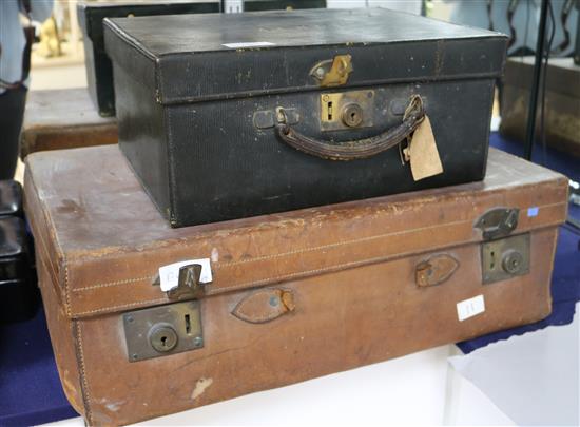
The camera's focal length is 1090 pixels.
- Work out how long the brass lock at column 162, row 330 is. Measure in cm.
- Looks like 8.1 centimetres.
- Work out how long the black case lid at column 294, row 50 is. Measure in cm.
- Looks like 43.5 centimetres.
- Work out how long the brown leather suitcase at column 274, row 280 is. Measure in cm.
- Looks like 56.0 centimetres.
- Work out how long the brown case lid at column 249, row 251 is. Measure in cm.
- Looks like 58.0 centimetres.
- Work out how long the black leather suitcase at column 297, row 107 is. Measure in cm.
- Looks like 40.9 centimetres.
- Measure how far the black case lid at column 294, row 50 and the brown case lid at column 249, row 251 are from each other. Measure in cm.
- Best guess: 21.8 centimetres.
- the paper tag at column 424, row 152 how wide
Measure in cm.
- About 3.6 centimetres, judging by the image.
